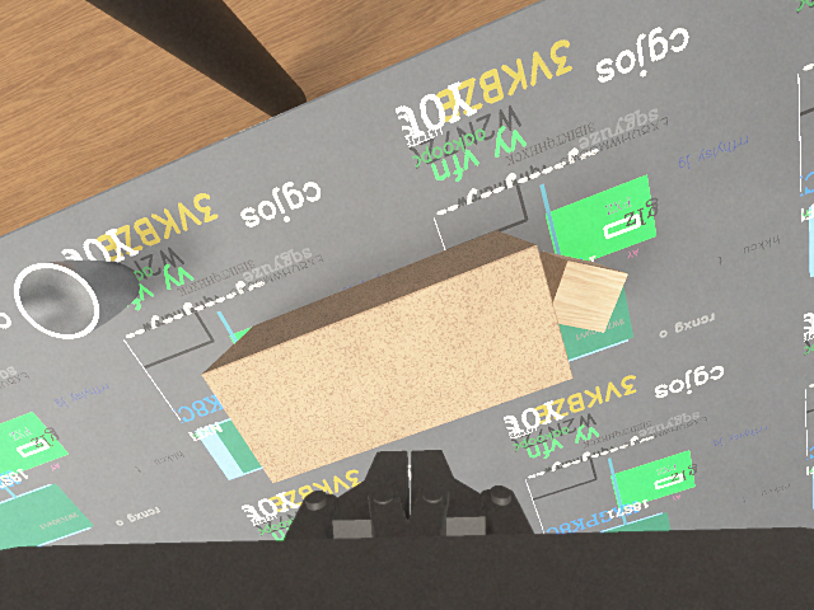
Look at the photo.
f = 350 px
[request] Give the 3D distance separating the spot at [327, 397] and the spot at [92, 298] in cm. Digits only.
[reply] 17.3
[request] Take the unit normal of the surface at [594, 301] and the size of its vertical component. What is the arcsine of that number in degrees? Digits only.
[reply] 90
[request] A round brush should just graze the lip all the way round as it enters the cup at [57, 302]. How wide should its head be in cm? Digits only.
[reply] 4.7
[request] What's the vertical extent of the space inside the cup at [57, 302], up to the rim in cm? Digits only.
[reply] 4.6
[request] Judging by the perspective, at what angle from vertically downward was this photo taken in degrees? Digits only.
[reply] 18
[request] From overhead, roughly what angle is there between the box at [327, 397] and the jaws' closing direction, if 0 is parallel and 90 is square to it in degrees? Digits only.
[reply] 19
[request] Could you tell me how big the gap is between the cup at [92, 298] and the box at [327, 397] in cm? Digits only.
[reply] 8.6
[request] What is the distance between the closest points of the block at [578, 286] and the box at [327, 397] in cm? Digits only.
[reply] 0.5
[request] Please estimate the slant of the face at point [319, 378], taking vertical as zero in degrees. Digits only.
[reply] 90
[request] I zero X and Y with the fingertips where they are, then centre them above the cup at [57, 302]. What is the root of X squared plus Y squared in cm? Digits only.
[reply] 23.2
